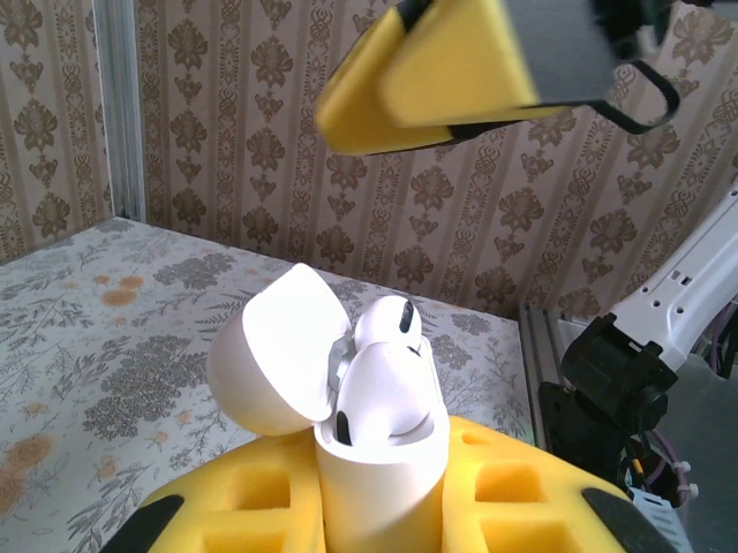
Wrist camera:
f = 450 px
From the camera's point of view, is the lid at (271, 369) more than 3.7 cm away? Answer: yep
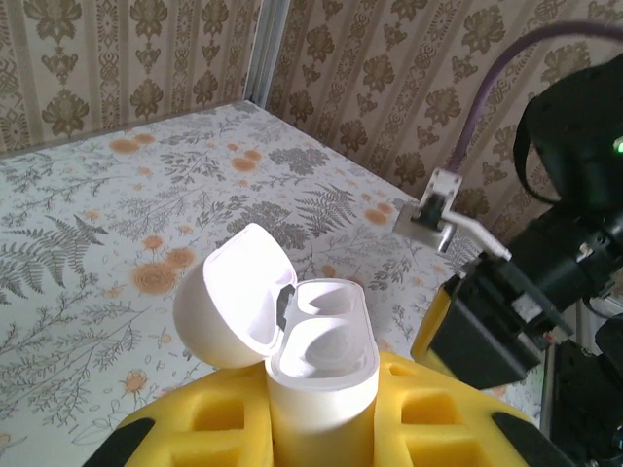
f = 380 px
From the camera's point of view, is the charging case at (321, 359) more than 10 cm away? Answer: nope
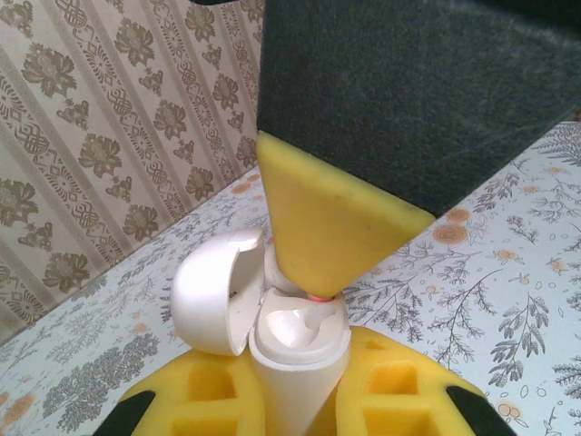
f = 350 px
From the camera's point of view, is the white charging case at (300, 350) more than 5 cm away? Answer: yep
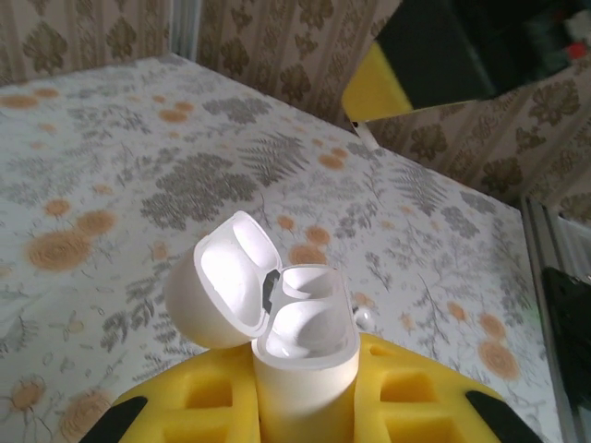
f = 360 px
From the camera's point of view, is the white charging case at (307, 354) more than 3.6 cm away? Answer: yep
